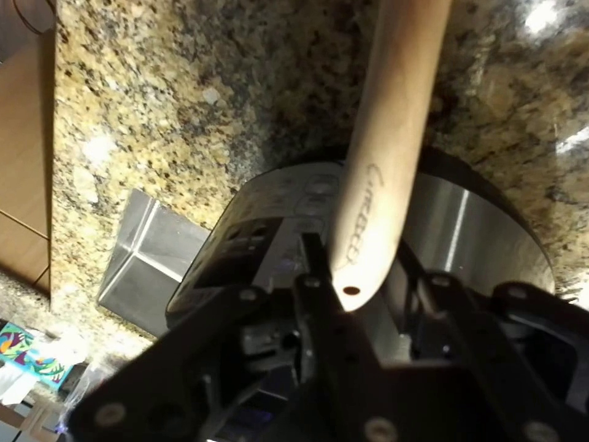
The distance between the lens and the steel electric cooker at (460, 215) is 25.5 cm.
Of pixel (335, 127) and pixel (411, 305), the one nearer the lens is pixel (411, 305).
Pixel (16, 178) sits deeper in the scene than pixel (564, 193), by 84.9 cm.
